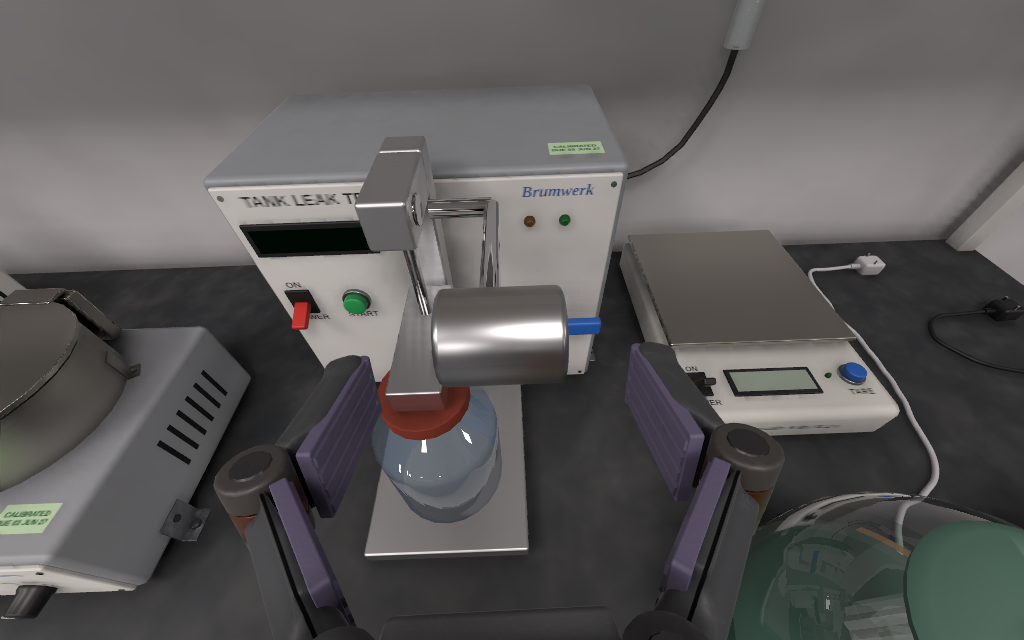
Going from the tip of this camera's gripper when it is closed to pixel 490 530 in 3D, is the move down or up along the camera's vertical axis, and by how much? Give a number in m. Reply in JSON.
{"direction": "down", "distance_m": 0.187}

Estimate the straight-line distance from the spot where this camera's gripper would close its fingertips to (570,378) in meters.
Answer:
0.403

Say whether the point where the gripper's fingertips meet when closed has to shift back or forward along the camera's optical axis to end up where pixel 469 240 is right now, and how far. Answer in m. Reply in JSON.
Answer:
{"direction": "forward", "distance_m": 0.211}

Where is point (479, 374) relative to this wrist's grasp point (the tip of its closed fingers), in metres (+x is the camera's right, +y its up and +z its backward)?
(-0.009, 0.002, -0.008)

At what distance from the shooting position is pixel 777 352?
18.81 inches

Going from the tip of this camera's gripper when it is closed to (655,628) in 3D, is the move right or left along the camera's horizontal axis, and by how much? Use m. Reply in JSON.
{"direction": "right", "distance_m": 0.025}

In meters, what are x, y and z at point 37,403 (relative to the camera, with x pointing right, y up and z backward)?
(-0.388, -0.068, -0.316)

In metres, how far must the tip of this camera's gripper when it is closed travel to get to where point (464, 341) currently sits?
0.020

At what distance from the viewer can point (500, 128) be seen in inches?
13.92

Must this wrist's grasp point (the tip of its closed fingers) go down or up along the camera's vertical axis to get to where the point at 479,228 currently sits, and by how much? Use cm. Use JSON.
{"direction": "up", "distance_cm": 10.1}

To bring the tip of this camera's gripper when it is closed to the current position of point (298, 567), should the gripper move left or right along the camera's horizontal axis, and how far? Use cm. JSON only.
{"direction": "left", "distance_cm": 3.5}

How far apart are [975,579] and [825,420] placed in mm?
285

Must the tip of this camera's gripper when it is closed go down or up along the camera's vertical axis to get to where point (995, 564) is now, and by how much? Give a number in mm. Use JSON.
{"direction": "down", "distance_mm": 92}

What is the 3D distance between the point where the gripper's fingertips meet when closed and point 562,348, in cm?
2.5

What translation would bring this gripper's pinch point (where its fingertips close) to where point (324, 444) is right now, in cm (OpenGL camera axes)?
(-4.4, -1.0, 3.6)

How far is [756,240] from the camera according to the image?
23.97 inches

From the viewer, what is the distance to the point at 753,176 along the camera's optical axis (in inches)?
24.39

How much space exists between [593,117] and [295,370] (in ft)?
1.631

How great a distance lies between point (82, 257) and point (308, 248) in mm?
696

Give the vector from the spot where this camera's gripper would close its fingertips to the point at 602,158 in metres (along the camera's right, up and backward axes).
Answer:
(0.076, 0.151, -0.174)
